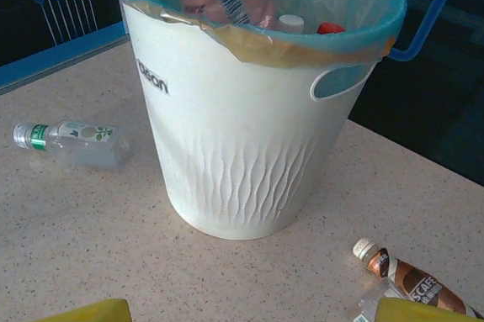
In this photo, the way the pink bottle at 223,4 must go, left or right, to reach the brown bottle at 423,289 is right.
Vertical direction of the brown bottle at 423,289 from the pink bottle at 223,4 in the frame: down
